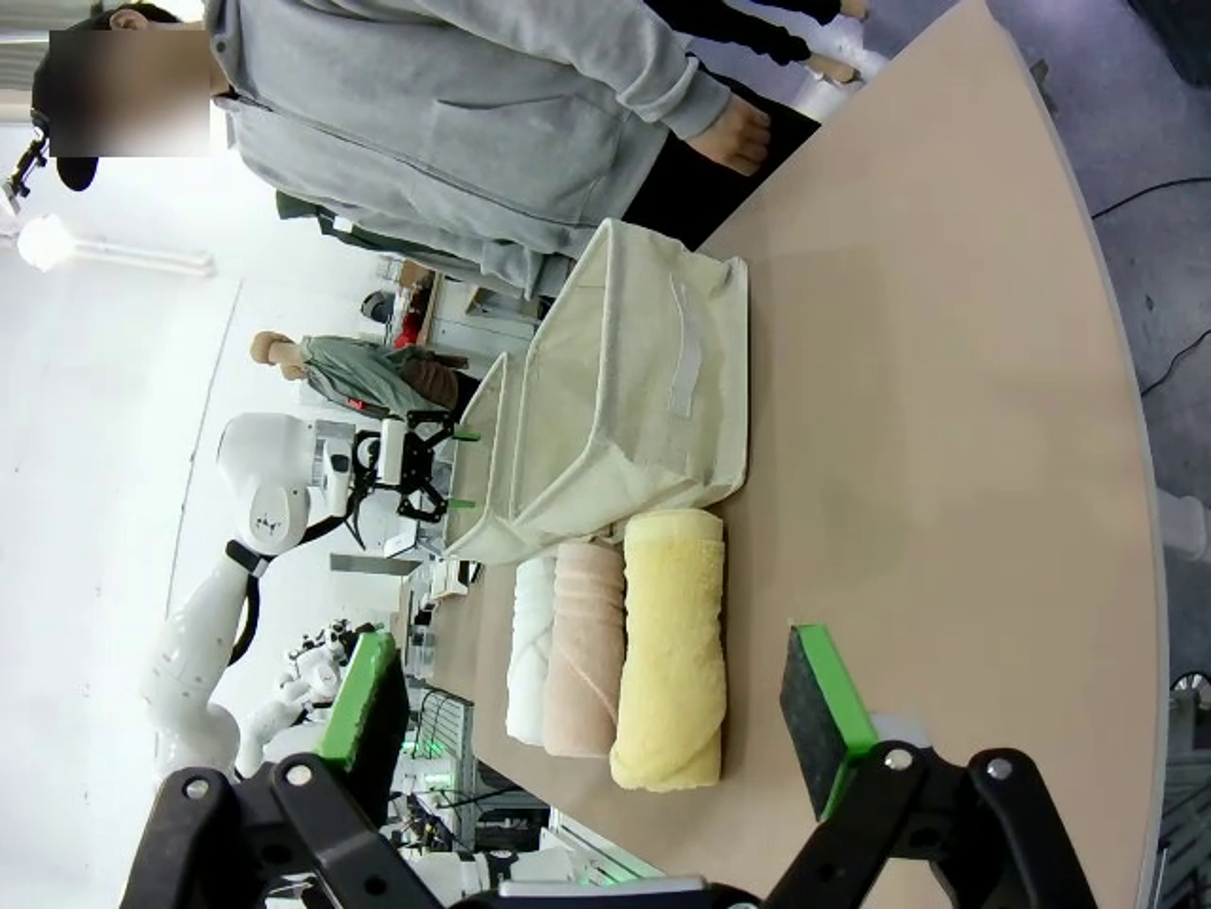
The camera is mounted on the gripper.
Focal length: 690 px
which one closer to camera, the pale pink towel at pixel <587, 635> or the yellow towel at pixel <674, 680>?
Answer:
the yellow towel
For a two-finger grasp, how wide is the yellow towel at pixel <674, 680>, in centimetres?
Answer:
7.0 cm
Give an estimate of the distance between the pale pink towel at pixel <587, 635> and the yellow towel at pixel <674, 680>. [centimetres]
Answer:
18.3 cm
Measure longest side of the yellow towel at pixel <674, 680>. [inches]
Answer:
8.3 in
